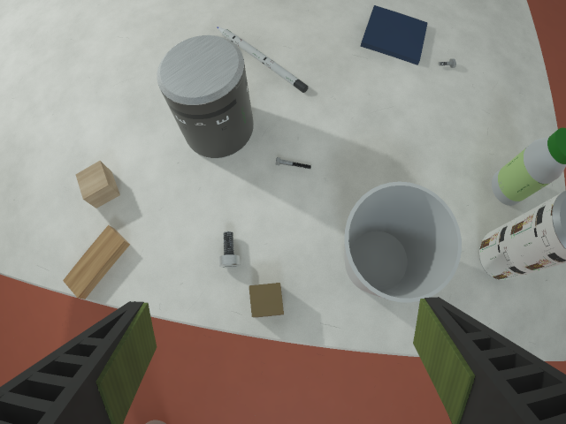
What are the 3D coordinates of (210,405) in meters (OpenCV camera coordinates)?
(-0.184, 0.488, 0.889)

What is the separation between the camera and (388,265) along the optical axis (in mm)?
354

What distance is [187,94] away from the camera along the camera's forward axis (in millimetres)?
288

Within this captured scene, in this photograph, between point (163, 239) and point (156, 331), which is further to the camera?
point (156, 331)

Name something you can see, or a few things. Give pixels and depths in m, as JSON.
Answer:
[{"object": "cup", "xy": [401, 243], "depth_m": 0.358}, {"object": "bolt", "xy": [291, 163], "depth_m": 0.382}, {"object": "block", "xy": [266, 299], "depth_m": 0.324}, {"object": "can", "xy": [208, 94], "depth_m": 0.287}]

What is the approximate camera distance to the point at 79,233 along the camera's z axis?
37.0 centimetres

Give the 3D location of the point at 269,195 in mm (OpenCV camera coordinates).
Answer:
(-13, -16, 379)

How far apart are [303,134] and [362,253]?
0.447ft

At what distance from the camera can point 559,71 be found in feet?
3.893

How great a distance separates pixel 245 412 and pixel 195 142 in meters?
0.773

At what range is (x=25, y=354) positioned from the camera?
3.006 feet

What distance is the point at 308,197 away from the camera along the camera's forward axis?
0.378m

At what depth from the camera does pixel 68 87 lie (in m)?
0.425

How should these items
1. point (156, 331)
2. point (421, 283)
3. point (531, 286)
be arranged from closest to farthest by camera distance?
point (421, 283) < point (531, 286) < point (156, 331)

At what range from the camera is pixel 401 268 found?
0.353 metres

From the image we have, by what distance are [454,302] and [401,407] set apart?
2.259 feet

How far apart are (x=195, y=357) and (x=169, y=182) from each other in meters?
0.680

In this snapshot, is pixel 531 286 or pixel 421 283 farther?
pixel 531 286
